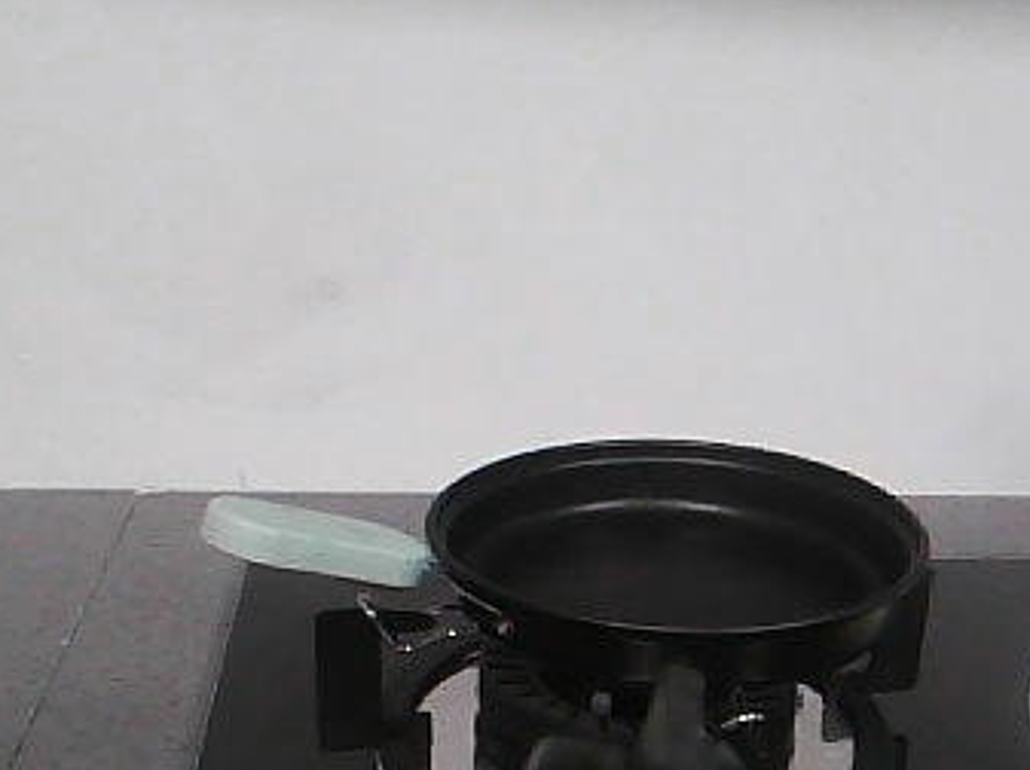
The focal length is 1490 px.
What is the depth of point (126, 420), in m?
0.728
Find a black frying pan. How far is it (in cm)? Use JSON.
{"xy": [618, 557], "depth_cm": 54.0}
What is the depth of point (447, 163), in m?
0.702
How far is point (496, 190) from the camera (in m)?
0.710
